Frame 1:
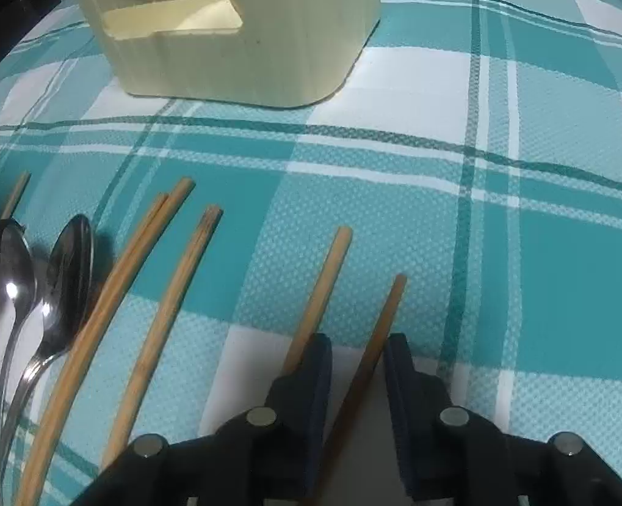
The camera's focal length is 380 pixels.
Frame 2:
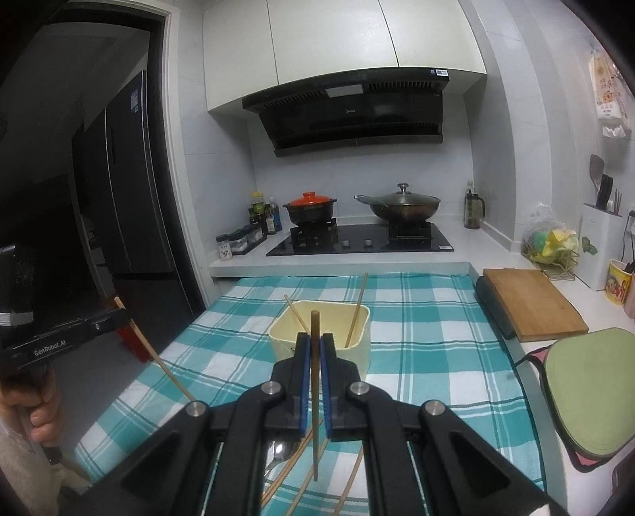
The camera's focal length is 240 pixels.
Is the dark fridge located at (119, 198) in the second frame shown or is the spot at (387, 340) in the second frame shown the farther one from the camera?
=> dark fridge located at (119, 198) in the second frame shown
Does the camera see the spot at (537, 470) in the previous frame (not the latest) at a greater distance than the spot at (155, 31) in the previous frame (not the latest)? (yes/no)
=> No.
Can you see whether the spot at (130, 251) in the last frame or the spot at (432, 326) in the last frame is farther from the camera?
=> spot at (130, 251) in the last frame
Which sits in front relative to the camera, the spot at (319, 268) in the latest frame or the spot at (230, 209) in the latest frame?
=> spot at (319, 268) in the latest frame
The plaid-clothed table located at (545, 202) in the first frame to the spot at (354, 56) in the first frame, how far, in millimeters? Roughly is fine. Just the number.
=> 125
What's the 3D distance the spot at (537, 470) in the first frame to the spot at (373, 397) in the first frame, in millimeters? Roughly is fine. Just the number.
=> 64
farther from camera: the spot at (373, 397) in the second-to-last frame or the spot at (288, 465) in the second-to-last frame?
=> spot at (373, 397) in the second-to-last frame
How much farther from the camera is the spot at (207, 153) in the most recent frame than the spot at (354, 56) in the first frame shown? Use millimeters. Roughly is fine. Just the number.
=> 755
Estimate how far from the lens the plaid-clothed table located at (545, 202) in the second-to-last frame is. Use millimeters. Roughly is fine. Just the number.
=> 136
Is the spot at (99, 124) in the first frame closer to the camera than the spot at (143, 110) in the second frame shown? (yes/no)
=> Yes.
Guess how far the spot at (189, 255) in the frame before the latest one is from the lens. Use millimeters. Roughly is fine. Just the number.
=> 147
